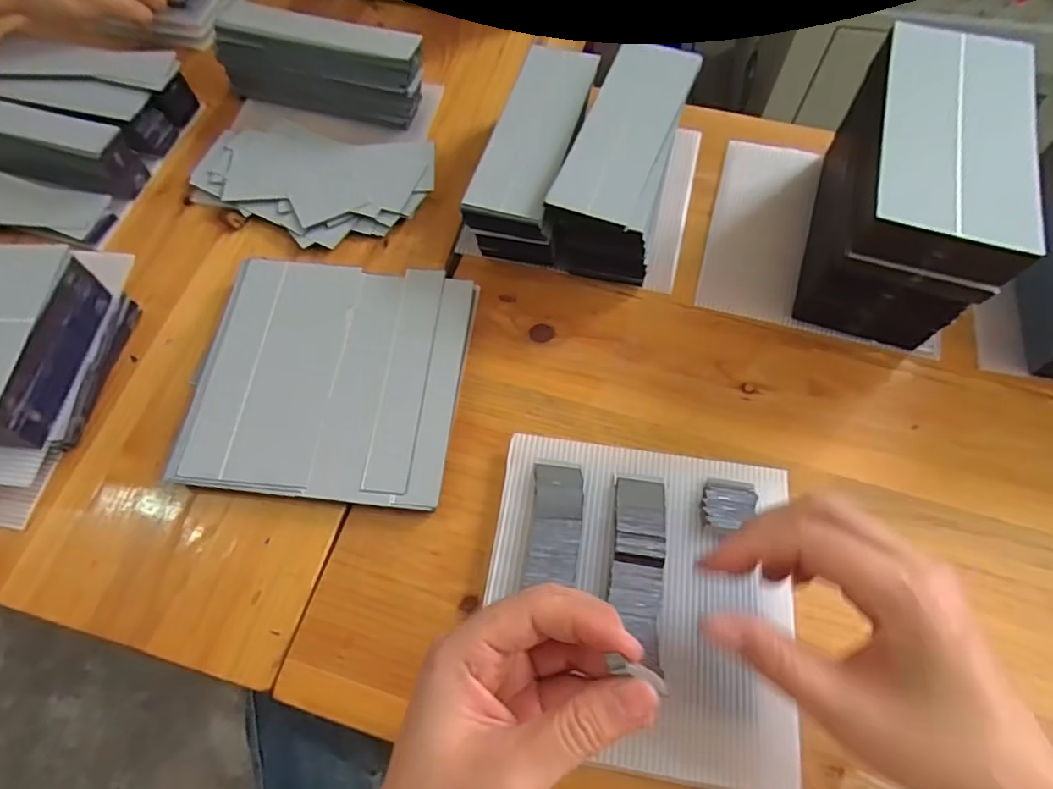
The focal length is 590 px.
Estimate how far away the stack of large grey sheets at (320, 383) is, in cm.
37.1
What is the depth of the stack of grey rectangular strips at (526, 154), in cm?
41.7
